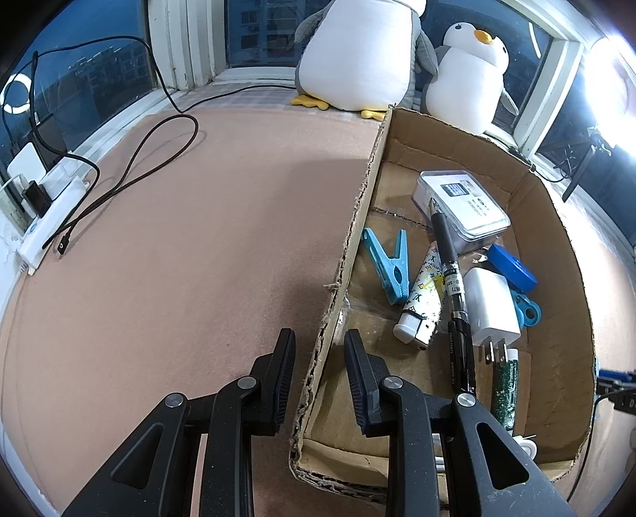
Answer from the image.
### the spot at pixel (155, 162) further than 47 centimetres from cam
No

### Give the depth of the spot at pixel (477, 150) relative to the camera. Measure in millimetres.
Around 182 millimetres

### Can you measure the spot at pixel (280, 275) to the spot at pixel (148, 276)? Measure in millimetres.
Around 97 millimetres

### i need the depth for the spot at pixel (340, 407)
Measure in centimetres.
Around 11.3 centimetres

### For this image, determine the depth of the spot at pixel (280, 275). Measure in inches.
Around 6.1 inches

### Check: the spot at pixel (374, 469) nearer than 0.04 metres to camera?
No

